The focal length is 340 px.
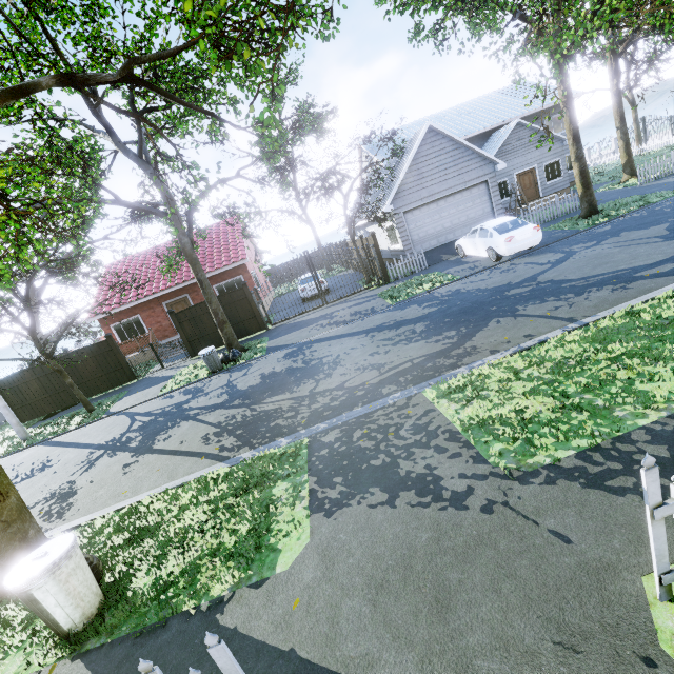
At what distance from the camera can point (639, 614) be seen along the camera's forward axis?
231cm

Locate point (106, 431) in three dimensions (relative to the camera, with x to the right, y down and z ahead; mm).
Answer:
(-7671, 3142, 11234)

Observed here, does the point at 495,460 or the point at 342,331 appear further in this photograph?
the point at 342,331

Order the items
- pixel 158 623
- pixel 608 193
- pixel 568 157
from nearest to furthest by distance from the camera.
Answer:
1. pixel 158 623
2. pixel 608 193
3. pixel 568 157

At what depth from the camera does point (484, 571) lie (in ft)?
9.59

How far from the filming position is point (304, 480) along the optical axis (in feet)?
16.4

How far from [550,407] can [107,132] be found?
16.9 m

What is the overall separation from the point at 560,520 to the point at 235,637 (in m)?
3.22

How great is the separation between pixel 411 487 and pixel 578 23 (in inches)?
373

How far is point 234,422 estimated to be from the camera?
813 cm

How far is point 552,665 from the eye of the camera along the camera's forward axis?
2.23 metres

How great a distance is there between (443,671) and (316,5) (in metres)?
10.7

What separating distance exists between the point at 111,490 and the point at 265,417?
11.5 feet

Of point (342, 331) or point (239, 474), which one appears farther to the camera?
point (342, 331)

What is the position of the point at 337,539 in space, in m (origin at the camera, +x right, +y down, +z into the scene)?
(0.01, 2.27, 3.78)

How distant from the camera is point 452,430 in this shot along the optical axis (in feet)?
16.0

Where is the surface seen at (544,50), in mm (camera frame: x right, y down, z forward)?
(5318, -7338, 8617)

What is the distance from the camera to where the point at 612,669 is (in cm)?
211

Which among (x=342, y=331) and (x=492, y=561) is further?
(x=342, y=331)

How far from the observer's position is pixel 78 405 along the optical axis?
53.8ft

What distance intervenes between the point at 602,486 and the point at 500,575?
4.53 ft

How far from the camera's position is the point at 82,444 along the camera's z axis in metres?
10.8

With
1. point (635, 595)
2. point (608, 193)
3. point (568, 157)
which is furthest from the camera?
point (568, 157)
